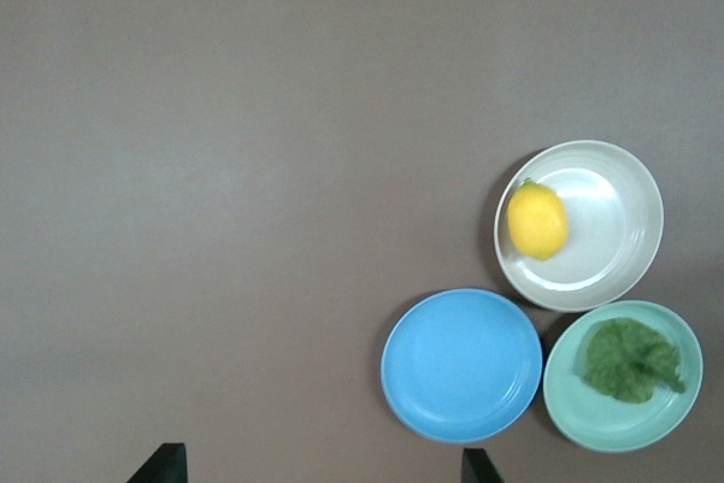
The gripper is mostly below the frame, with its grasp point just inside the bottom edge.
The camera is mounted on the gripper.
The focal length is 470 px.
1. Which way to the lemon near 536,213 from the tool tip, left or right?
Right.
2. Up or down in the image to point at the lemon near 536,213?
Up.
3. Going 10 cm along the direction the fingers point: short of the lemon near 536,213 still? Yes or no?
Yes.
